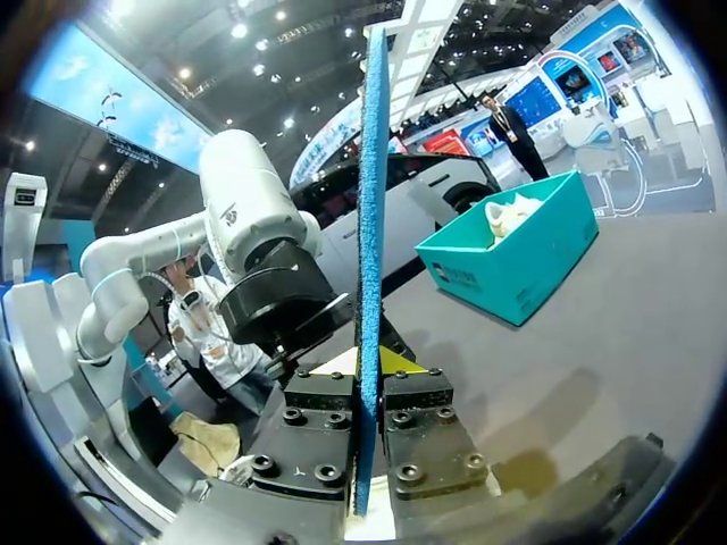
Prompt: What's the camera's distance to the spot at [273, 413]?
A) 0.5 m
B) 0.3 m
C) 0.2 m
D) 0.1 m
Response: A

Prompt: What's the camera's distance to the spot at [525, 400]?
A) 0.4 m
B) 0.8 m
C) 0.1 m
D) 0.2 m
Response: D

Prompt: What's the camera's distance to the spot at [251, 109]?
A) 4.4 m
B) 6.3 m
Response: A

